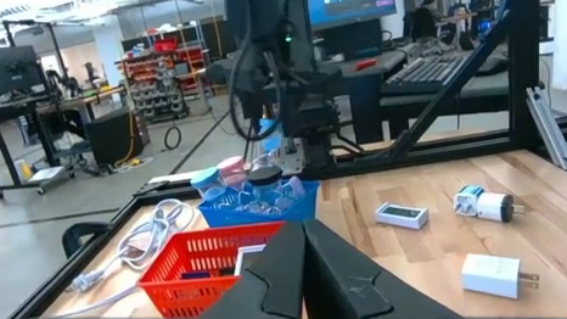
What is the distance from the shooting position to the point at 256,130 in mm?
582

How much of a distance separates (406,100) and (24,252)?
277.5 cm

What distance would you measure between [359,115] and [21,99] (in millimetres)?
3516

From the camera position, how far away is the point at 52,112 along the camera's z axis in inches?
155.44

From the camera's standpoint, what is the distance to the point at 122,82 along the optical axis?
15.803ft

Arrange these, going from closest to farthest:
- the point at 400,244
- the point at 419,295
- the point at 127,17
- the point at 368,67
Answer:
the point at 419,295
the point at 400,244
the point at 368,67
the point at 127,17

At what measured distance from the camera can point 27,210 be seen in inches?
134.02

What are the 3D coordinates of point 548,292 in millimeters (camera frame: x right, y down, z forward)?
(244, 123, 369)

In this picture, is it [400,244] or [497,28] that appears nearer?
[400,244]

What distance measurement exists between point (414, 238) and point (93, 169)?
4.23 meters

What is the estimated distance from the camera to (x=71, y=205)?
10.983ft

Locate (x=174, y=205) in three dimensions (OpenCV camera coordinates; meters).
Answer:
(-0.188, 0.079, 0.670)

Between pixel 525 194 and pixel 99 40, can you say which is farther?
pixel 99 40

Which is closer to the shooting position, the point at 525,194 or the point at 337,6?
the point at 525,194

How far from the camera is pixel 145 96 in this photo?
4.91m

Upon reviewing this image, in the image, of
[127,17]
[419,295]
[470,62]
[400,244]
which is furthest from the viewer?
[127,17]

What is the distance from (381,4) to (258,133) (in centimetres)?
100.5

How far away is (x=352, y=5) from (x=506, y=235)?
0.94 m

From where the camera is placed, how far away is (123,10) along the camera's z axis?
4691mm

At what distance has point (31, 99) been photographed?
343.5 cm

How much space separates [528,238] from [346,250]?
46.1cm

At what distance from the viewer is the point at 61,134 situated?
4055mm

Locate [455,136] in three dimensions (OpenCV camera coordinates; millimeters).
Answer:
(330, -43, 772)
